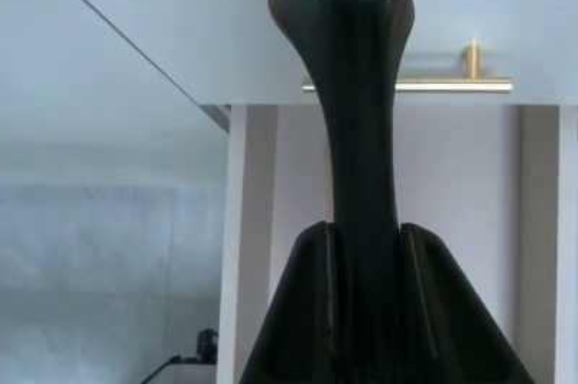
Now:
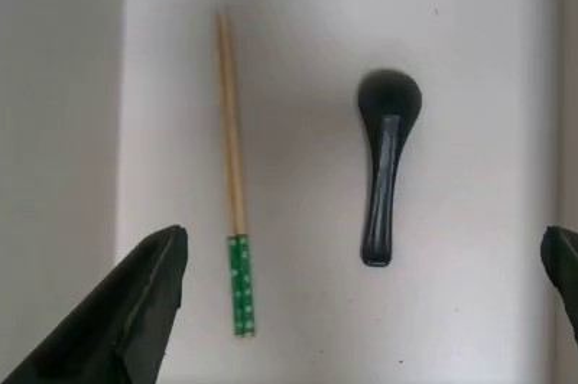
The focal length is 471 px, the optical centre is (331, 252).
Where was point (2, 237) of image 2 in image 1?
[244, 264]
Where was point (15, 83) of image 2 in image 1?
[250, 194]
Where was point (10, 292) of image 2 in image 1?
[246, 289]
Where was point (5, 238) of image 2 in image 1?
[245, 265]
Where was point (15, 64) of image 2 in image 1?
[250, 186]
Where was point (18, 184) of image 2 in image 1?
[249, 239]
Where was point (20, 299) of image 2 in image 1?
[248, 293]
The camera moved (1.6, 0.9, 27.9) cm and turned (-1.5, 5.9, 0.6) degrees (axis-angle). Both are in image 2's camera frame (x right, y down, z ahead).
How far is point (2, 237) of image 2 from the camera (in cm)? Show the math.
In image 1: (244, 264)
Lens distortion: small
Without the rotation = (244, 264) rotated by (1.5, -5.9, -0.6) degrees = (193, 253)
Shift in x = 193 - 2 = 191 px
Pixels from centre = 193 - 331 = -138 px
Depth = (focal length * move right - pixels from centre * move ahead) / shift = (471 * 1.6 - (-138) * 27.9) / 191 = (753.6 - (-3850.2)) / 191 = 4603.8 / 191 = 24.1 cm
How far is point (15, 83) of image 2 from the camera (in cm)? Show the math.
In image 1: (250, 194)
Lens distortion: small
Without the rotation = (250, 194) rotated by (1.5, -5.9, -0.6) degrees = (198, 181)
Shift in x = 198 - 15 = 183 px
Pixels from centre = 198 - 331 = -133 px
Depth = (focal length * move right - pixels from centre * move ahead) / shift = (471 * 1.6 - (-133) * 27.9) / 183 = (753.6 - (-3710.7)) / 183 = 4464.3 / 183 = 24.4 cm
